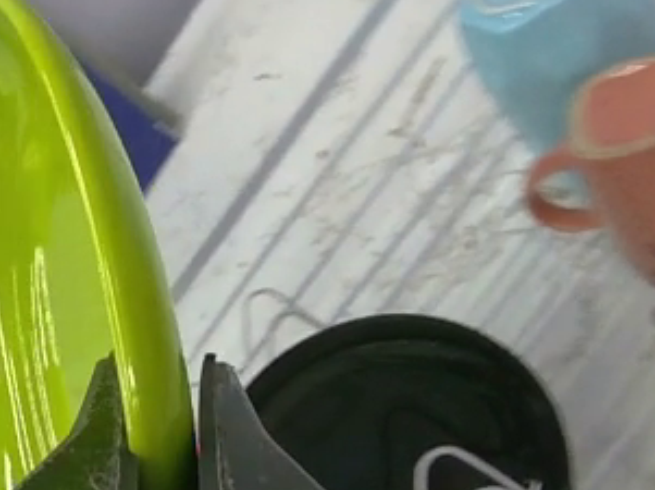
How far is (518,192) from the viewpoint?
18.89 inches

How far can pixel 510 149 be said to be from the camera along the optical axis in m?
0.497

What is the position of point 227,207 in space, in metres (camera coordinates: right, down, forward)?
(-0.076, -0.028, 0.638)

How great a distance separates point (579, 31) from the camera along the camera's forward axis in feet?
1.148

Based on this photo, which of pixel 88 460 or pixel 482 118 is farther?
pixel 482 118

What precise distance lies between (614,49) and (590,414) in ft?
0.515

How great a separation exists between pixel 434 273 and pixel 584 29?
175 millimetres

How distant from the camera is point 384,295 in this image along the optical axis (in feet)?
1.649

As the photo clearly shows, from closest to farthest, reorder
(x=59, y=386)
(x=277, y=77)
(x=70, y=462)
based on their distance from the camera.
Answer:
(x=70, y=462), (x=59, y=386), (x=277, y=77)

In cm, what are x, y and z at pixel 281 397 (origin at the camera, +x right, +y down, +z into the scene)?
(-1.8, 5.7, 32.0)

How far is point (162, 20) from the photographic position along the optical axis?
2.832ft

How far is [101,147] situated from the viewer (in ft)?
0.374

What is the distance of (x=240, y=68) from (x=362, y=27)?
0.421 ft

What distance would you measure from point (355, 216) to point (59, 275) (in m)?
0.369

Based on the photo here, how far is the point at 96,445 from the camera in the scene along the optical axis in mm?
100

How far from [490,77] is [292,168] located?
0.252m

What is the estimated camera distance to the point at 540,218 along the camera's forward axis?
396 mm

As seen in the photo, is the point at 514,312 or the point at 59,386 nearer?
the point at 59,386

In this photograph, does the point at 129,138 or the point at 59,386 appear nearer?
the point at 59,386

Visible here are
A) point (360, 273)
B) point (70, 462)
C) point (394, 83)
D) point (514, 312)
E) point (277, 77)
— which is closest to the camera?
point (70, 462)

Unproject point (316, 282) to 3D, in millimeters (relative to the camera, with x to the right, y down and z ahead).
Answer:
(-8, 23, 542)

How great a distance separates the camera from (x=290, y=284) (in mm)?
555

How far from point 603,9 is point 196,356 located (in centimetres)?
34.3
